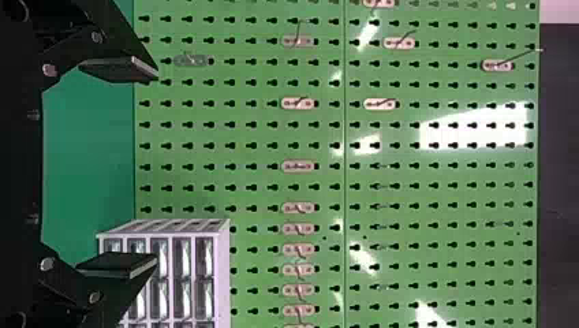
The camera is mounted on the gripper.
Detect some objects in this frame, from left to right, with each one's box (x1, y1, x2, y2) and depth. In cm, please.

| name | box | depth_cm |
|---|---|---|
| white plastic drawer cabinet | [97, 219, 231, 328] | 53.9 |
| green metal pegboard | [135, 0, 538, 328] | 70.7 |
| metal pegboard hook | [173, 51, 213, 67] | 67.3 |

